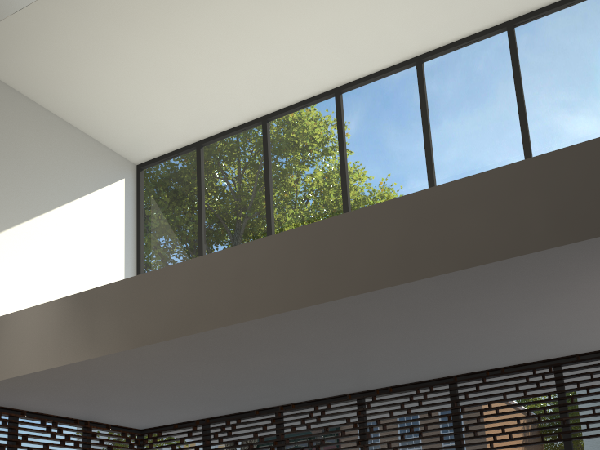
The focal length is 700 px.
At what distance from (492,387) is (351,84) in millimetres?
3430

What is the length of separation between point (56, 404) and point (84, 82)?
10.3 ft

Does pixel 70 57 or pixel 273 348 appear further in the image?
pixel 70 57

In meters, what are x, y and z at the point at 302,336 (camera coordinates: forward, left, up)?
(4.51, -0.01, -0.71)

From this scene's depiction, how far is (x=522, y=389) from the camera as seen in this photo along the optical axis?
5.38 m

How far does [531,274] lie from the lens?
12.1 ft

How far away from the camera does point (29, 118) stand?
7422 mm

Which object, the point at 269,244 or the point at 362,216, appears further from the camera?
the point at 269,244

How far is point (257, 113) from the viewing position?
7.87 metres

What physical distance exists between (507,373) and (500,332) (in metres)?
1.01

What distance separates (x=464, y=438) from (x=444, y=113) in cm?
301

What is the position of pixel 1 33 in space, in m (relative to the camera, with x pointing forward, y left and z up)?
(6.70, 2.55, 1.58)

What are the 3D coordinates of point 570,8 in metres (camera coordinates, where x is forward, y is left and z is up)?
(6.52, -2.34, 1.82)

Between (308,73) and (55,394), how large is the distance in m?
3.85

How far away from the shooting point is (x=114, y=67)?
714cm

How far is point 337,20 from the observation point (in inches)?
264

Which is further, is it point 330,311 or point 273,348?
point 273,348

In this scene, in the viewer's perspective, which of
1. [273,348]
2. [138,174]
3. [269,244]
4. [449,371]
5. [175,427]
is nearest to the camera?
[269,244]

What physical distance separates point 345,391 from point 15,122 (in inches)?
160

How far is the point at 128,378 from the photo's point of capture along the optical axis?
5254 millimetres

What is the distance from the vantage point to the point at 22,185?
705 centimetres

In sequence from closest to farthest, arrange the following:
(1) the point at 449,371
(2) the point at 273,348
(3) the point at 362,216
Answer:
(3) the point at 362,216
(2) the point at 273,348
(1) the point at 449,371

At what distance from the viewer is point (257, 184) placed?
765 centimetres
